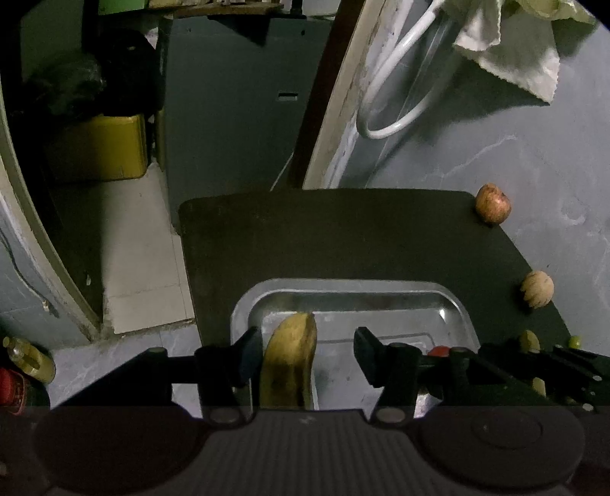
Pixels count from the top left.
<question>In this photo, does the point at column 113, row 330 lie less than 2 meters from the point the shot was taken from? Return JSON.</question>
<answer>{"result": true}</answer>
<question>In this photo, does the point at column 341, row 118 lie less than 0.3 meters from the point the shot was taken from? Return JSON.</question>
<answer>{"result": false}</answer>
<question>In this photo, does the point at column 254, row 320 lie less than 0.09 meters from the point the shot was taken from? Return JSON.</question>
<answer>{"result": false}</answer>
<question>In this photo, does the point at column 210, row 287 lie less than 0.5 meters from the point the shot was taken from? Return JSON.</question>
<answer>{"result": true}</answer>
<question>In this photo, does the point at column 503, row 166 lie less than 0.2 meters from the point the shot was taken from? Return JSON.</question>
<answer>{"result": false}</answer>
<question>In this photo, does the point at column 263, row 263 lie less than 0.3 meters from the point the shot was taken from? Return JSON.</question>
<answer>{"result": true}</answer>
